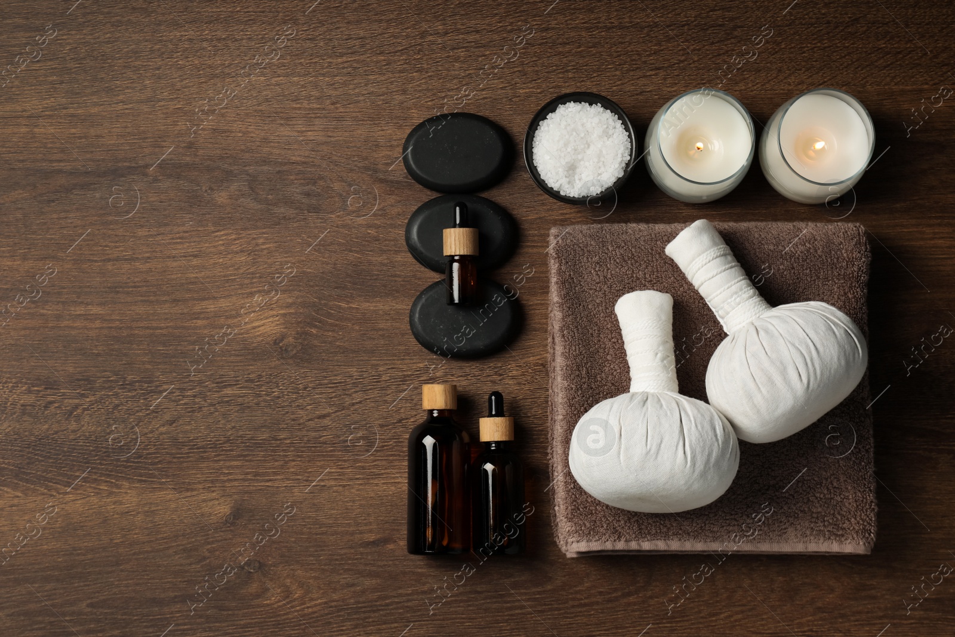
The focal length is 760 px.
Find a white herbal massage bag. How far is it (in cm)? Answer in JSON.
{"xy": [653, 426], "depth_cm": 46.2}
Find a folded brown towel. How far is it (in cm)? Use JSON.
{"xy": [769, 474], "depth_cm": 51.8}
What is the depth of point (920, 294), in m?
0.56
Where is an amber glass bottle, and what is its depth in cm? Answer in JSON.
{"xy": [439, 477], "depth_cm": 52.6}
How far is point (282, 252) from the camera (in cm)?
57.2
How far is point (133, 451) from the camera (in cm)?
56.3
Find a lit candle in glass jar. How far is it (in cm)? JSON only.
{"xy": [700, 145], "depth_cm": 53.7}
